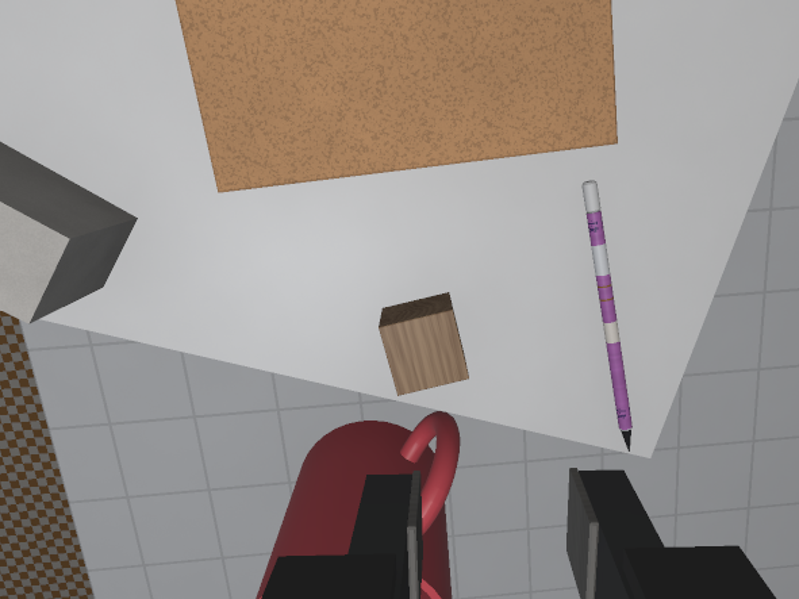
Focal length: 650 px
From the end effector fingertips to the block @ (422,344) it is 5.7 inches.
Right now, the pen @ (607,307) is 7.3 inches from the gripper tips.
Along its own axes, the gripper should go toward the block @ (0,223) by 6.9 inches to the left and 2.2 inches up.
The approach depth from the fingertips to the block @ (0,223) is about 4.2 inches.
